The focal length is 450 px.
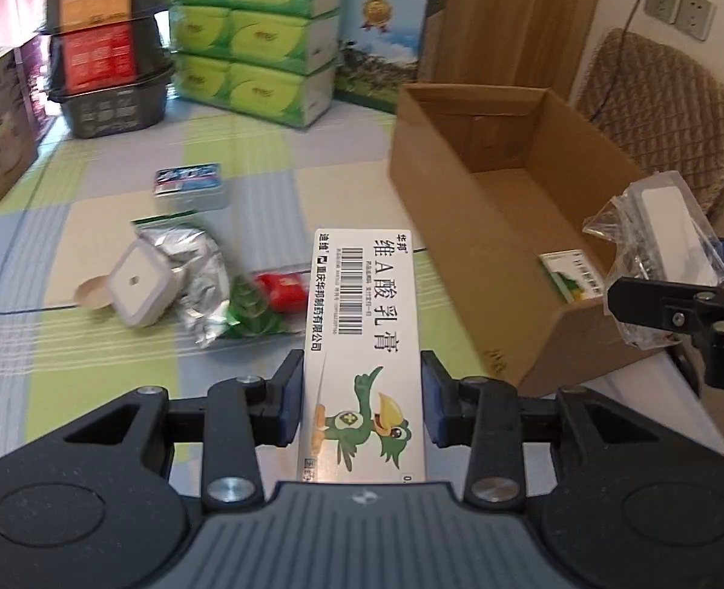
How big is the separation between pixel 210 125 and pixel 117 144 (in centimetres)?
14.7

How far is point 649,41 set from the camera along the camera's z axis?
667 mm

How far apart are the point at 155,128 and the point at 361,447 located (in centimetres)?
63.6

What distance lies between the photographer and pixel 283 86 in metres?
0.572

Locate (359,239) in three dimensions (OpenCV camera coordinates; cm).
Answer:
(-0.1, -2.1, 17.0)

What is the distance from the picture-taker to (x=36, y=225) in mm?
440

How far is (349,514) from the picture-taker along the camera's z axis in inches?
2.31

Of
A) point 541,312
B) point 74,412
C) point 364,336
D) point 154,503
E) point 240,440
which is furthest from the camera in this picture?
point 74,412

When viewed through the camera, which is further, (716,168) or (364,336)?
(716,168)

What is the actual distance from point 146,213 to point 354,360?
42.8 cm

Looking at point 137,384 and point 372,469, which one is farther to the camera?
point 137,384

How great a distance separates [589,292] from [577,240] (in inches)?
5.05

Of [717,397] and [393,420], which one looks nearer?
[393,420]

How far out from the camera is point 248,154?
56.9 centimetres

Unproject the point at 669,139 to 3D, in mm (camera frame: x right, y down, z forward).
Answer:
(596, -284, 686)

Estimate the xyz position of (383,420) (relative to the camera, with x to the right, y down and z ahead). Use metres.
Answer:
(0.006, 0.038, 0.133)

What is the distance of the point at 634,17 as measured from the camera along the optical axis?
2.332 ft

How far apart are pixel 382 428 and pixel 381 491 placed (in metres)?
0.069

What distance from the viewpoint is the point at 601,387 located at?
0.372m

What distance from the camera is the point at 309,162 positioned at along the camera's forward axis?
0.569 m

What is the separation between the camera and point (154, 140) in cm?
57.8

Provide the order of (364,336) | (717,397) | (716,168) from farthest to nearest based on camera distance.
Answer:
(717,397)
(716,168)
(364,336)

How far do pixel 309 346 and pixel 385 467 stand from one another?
4.6 centimetres
